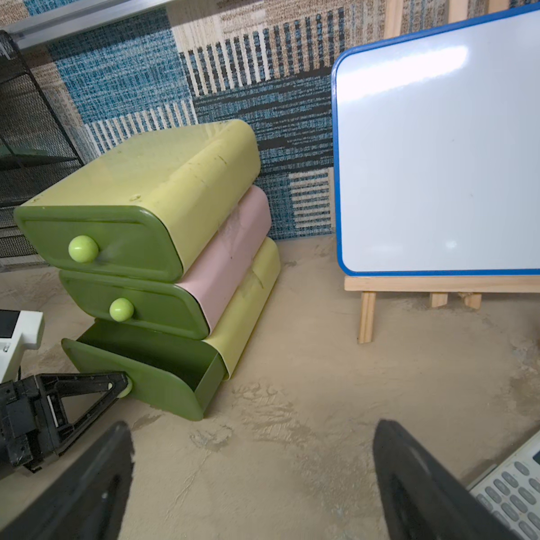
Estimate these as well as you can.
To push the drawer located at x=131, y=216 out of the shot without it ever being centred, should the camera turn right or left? right
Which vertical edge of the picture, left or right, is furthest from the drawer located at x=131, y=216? right
